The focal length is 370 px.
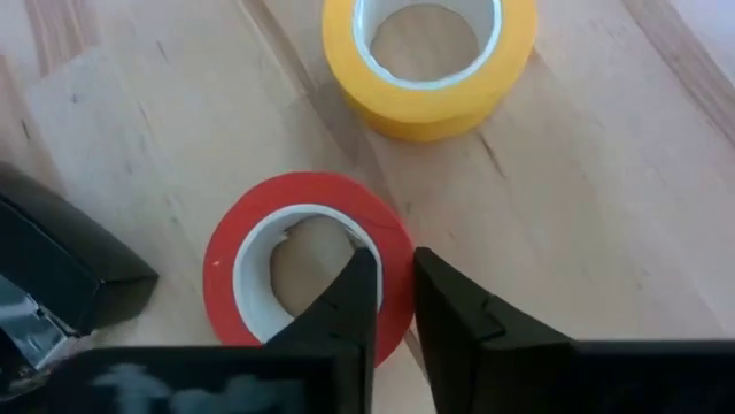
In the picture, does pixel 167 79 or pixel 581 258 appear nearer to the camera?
pixel 581 258

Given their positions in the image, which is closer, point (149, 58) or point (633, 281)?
point (633, 281)

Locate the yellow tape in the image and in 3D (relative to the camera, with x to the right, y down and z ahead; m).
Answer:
[427, 53], at (0.021, -0.055, 0.132)

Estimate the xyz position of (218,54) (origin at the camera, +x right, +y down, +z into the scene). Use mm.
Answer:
(-57, -58, 141)

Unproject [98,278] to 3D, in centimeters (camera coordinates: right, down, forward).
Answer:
(-8.2, 2.2, 11.3)

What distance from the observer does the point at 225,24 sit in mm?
142

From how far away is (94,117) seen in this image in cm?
14.6

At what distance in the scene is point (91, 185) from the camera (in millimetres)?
144

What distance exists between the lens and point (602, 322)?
0.393 feet

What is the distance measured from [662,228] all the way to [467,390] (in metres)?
0.10

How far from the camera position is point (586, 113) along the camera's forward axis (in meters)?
0.12

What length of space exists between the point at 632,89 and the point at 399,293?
10.4cm

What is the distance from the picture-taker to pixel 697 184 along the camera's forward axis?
0.393 feet

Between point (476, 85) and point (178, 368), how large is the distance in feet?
0.32

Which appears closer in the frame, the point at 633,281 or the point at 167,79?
the point at 633,281

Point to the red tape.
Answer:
[308,273]

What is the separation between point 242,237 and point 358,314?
5.8 centimetres

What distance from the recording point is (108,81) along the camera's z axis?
0.479ft

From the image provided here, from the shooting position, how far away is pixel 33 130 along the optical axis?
0.15 meters
